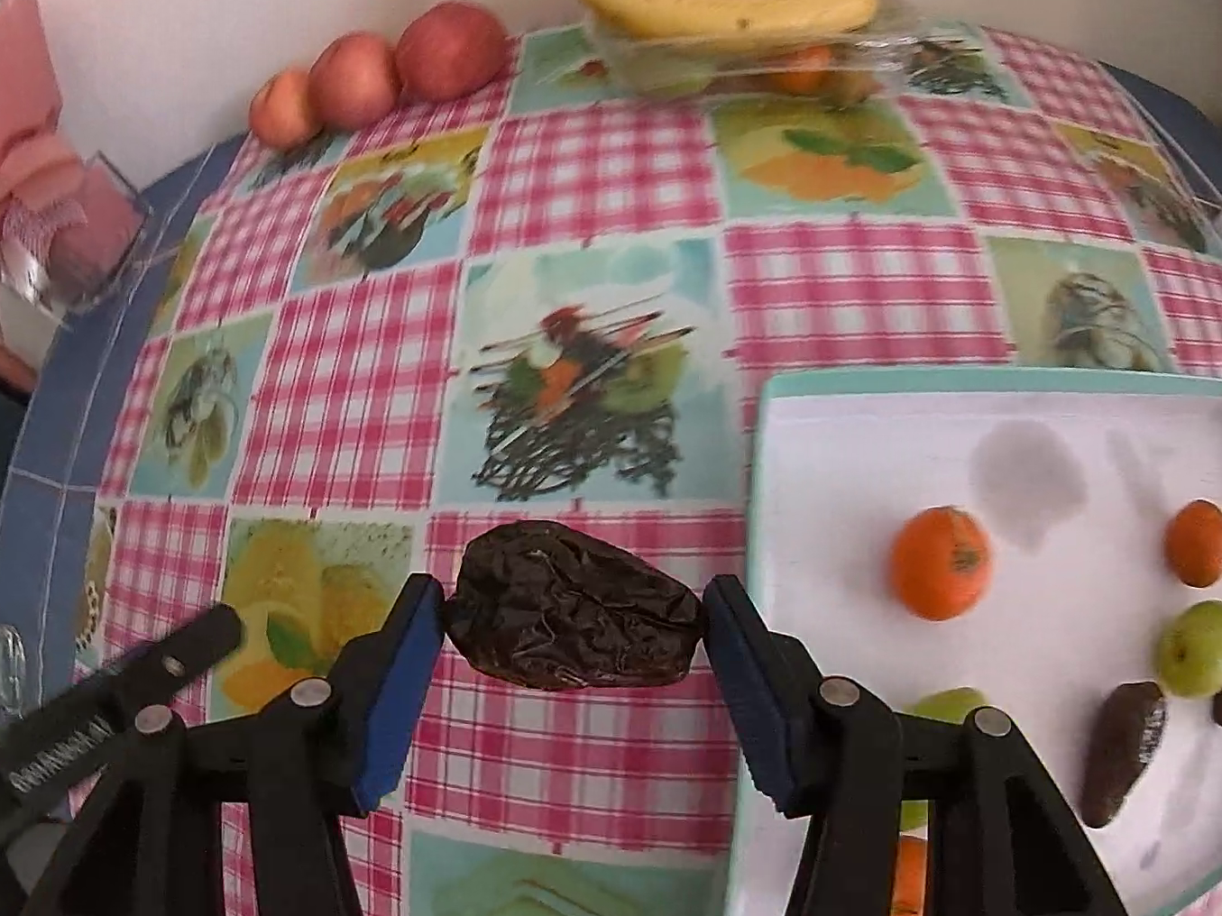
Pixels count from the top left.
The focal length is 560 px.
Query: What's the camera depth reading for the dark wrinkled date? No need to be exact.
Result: 0.10 m
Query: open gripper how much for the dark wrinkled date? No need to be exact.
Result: 0.03 m
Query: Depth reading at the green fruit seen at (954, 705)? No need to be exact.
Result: 0.12 m
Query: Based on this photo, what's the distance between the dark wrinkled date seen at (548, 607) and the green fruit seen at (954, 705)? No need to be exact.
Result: 0.12 m
